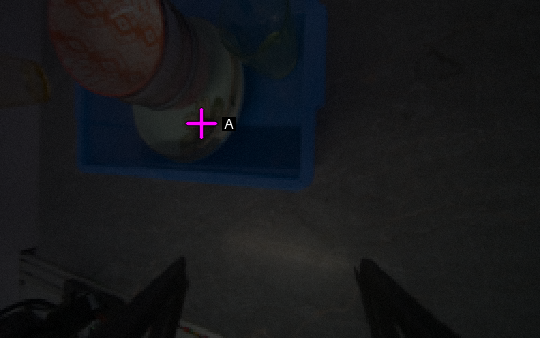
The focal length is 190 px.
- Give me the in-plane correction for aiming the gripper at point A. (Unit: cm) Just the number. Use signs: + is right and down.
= [-10.6, -0.8]
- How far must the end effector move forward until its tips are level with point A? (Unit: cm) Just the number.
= 22.4
